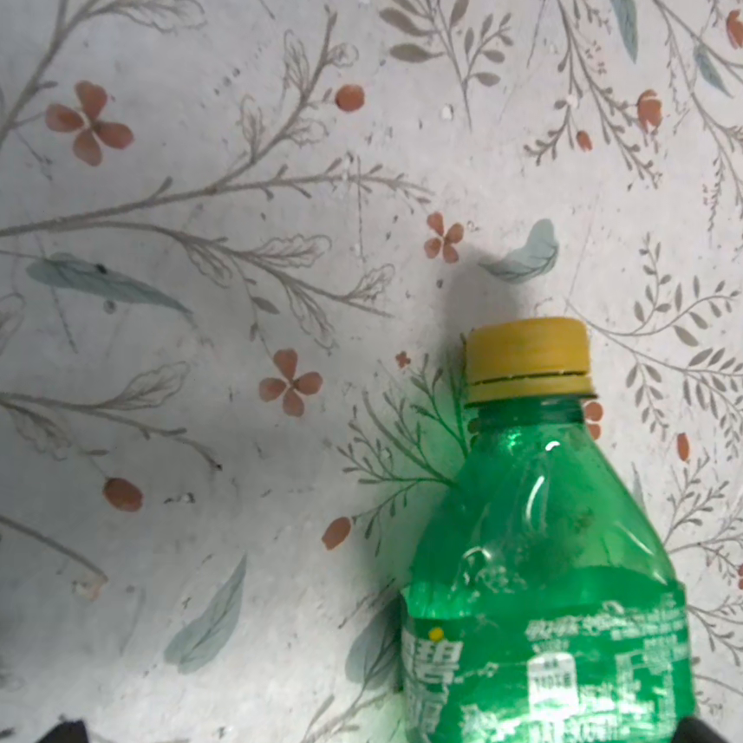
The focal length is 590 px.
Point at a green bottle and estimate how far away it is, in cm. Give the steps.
Position in the image: (544, 628)
Endpoints: (404, 630), (687, 630)
Span in the image = 687 - 404 = 283 px
Real span ≈ 6.5 cm
Depth = focal length × real span / span in the image = 590 × 6.5 / 283 = 13.6 cm
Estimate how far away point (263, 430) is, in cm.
13.4
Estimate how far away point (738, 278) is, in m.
0.208
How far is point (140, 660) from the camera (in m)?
0.125
